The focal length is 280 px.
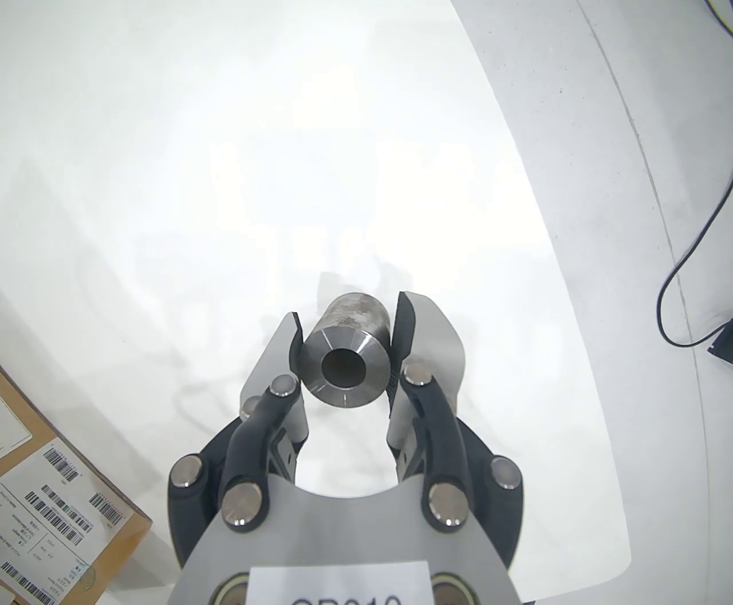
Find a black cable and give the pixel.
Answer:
[661,295]

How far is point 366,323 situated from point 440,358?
2.9cm

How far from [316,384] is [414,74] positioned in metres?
0.14

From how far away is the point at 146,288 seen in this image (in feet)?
0.55

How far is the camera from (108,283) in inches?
6.62

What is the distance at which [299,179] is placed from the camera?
13.7 centimetres

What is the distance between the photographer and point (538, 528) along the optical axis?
199 mm

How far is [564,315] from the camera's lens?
5.75 inches

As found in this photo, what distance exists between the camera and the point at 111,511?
20.7 cm

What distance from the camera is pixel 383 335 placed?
10.7 centimetres

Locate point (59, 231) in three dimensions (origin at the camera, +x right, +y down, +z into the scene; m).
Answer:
(-0.186, -0.042, 0.160)

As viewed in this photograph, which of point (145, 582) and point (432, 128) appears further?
point (145, 582)

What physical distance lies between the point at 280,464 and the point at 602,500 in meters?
0.25

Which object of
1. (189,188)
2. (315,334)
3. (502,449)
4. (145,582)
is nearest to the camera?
(315,334)

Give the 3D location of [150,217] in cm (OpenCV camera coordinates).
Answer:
(-11.8, -4.6, 15.1)

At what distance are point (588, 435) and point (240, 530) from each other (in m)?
0.21

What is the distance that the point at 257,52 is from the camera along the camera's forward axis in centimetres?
12.0
